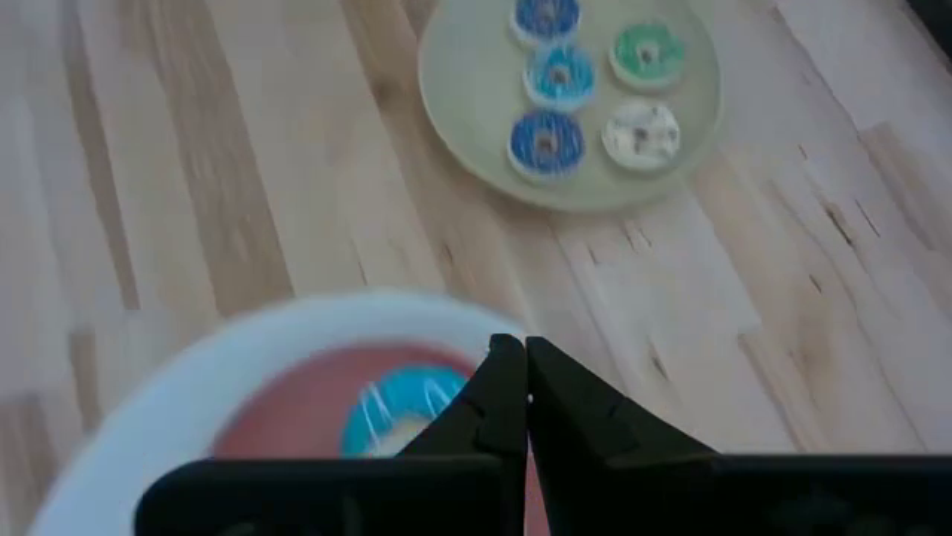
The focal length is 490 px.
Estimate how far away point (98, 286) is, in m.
0.294
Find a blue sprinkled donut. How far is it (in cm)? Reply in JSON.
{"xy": [543, 23], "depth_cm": 32.7}
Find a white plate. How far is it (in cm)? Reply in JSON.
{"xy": [156, 434], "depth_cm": 27.0}
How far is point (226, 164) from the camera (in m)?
0.317
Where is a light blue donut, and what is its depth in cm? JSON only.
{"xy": [414, 392], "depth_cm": 24.4}
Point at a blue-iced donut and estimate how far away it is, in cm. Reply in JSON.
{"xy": [560, 73], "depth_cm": 31.7}
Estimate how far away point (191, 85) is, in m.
0.332
